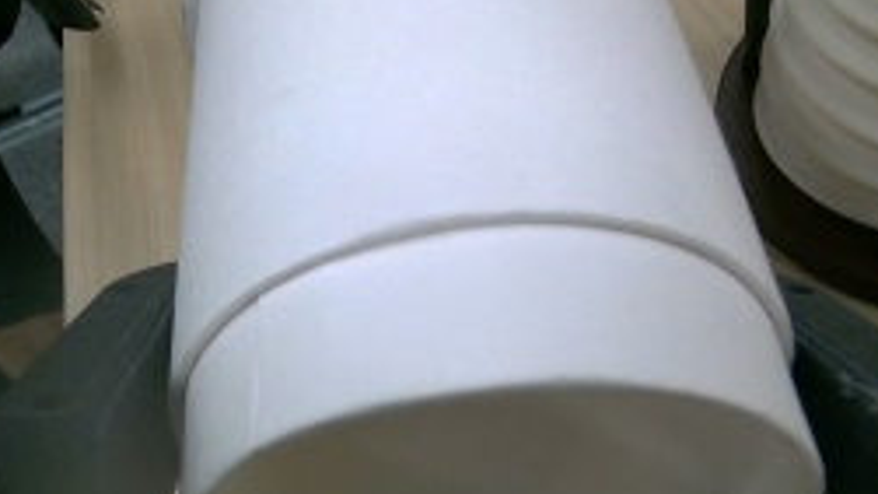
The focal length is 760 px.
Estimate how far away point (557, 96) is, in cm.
6.1
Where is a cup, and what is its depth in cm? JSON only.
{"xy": [466, 197], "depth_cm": 5.4}
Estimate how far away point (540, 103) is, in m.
0.060
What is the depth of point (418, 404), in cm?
4.8
